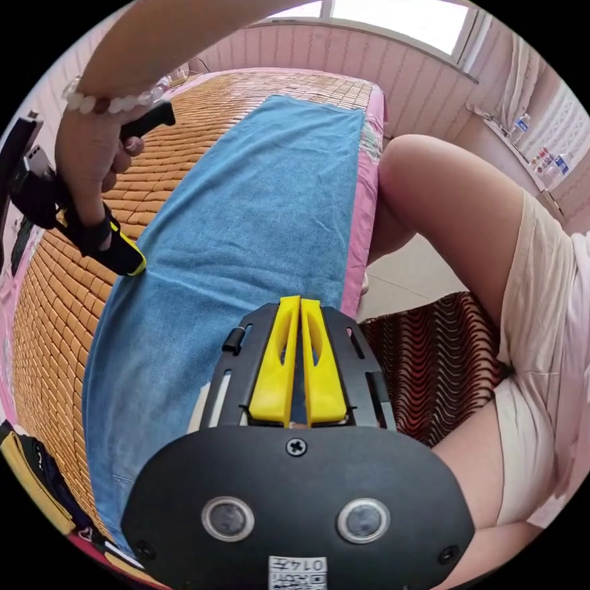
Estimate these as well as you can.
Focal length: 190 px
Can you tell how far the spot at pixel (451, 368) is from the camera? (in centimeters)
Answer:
approx. 22.3 cm
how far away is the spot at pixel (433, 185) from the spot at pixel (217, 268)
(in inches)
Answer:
approx. 13.0 in
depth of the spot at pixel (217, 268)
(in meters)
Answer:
approx. 0.197 m
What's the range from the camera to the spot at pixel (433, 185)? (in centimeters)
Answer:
approx. 22.1 cm
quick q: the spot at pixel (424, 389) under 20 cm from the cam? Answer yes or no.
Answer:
no
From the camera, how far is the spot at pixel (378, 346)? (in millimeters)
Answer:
approx. 439 mm
